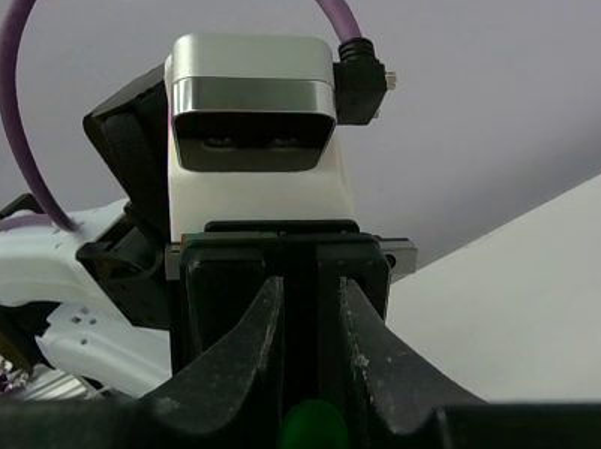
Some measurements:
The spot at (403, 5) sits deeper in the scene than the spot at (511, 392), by 120 mm.
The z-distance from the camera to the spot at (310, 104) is 145 mm.
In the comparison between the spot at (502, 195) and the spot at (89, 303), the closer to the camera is the spot at (89, 303).
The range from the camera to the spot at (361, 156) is 700 mm.
